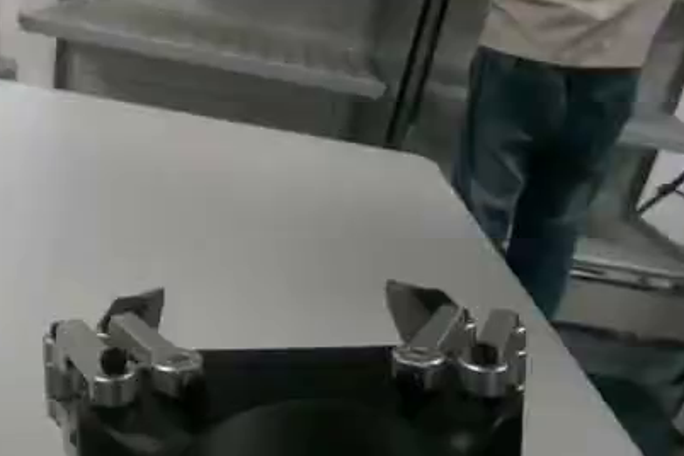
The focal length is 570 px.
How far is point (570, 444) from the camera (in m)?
0.308
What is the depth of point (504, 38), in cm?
113.1
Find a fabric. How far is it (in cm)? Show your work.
Position in the image: (550, 113)
Opposite edges: (455, 168), (594, 192)
Apparent size = √((594 - 455)² + (192 - 168)²) = 141 px
Physical size ≈ 30.0 cm
Distance = focal length · physical size / apparent size = 570 · 30.0 / 141 = 121.3 cm
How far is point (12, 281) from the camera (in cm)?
35.0
